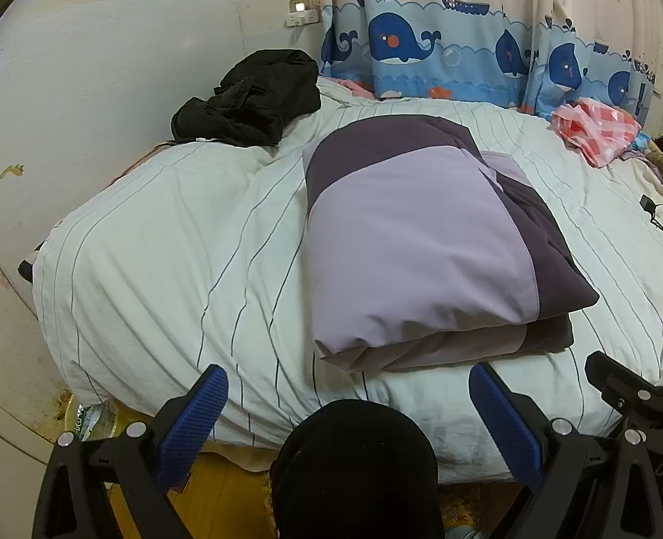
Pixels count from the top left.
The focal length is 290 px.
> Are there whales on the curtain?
Yes, the curtain has blue whales on it.
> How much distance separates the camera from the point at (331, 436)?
approximately 0.185 m
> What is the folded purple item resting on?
A bed with a striped white sheet
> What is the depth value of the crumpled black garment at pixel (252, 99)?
approximately 0.633 m
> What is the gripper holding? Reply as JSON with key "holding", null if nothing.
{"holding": null}
